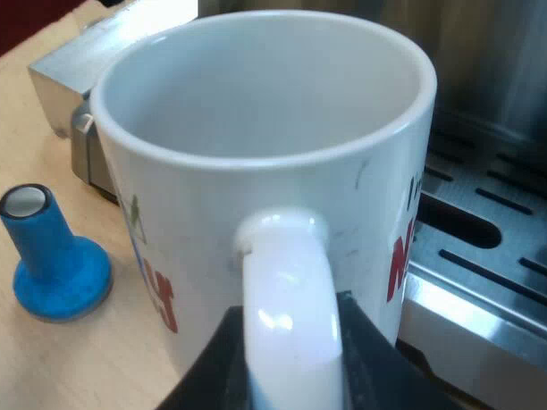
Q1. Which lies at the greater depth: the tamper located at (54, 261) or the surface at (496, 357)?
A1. tamper located at (54, 261)

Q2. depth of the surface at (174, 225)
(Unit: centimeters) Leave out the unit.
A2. 11.7

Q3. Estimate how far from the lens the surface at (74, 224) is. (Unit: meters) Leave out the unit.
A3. 0.340

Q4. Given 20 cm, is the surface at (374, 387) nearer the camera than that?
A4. Yes.

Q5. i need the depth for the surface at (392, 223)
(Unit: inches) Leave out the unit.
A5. 4.9

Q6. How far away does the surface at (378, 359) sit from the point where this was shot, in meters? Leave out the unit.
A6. 0.080

